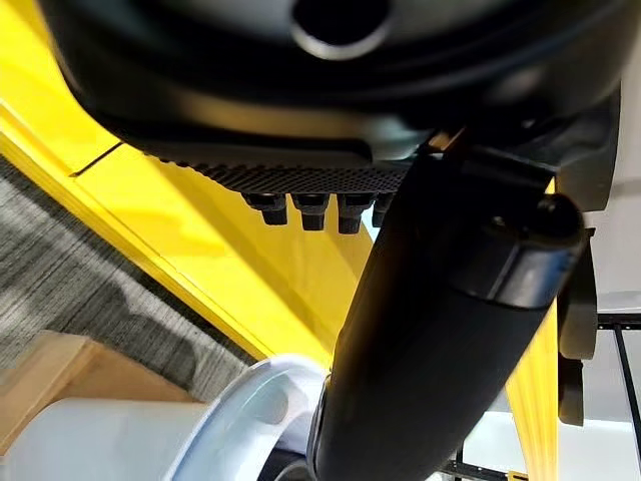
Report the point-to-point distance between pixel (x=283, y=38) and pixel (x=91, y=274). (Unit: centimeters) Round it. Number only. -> 55
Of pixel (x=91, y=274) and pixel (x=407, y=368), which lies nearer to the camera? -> pixel (x=407, y=368)
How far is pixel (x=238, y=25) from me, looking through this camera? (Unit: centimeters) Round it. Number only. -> 4
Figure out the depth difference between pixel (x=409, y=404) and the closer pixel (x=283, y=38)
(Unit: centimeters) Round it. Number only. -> 2
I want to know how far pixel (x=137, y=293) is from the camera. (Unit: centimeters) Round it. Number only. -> 51
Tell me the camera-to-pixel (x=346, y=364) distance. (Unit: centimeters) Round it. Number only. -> 7
